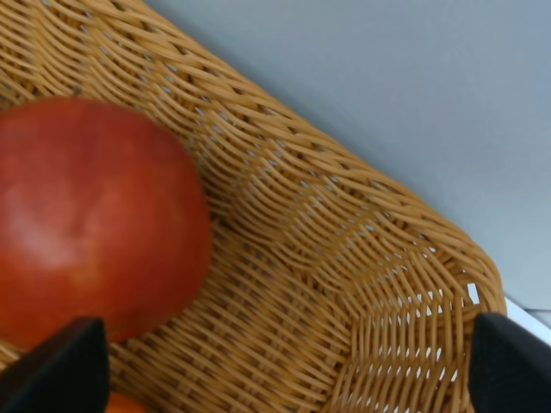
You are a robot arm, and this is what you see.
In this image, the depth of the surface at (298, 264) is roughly 23 centimetres.
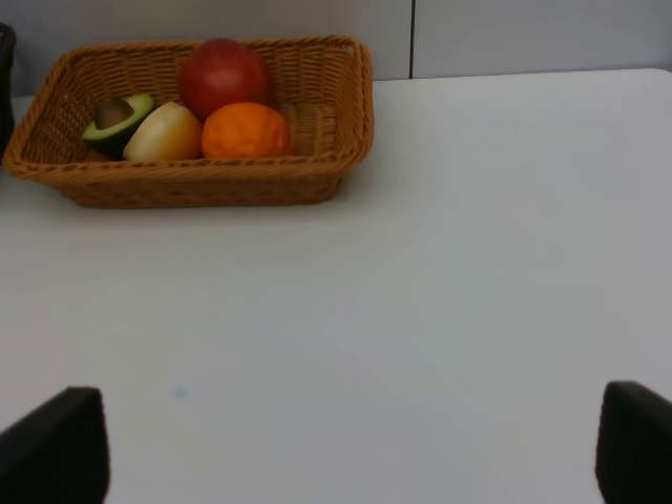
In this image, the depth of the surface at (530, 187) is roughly 54 centimetres.
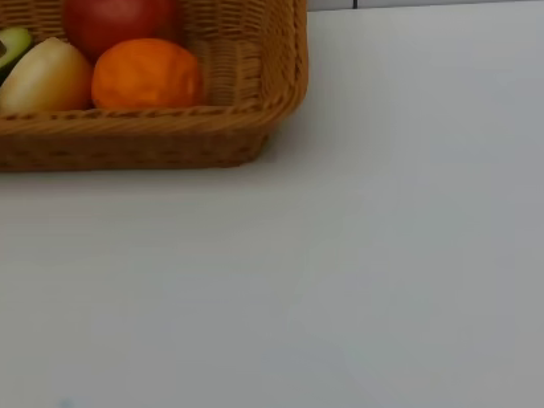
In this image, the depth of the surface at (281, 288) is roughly 46 centimetres.
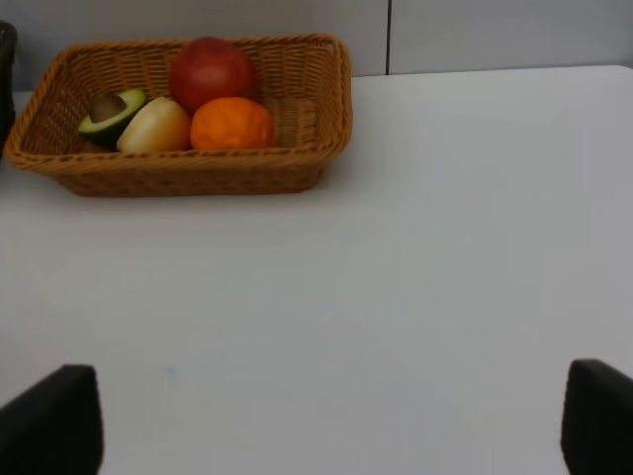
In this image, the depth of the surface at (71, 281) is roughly 48 centimetres.
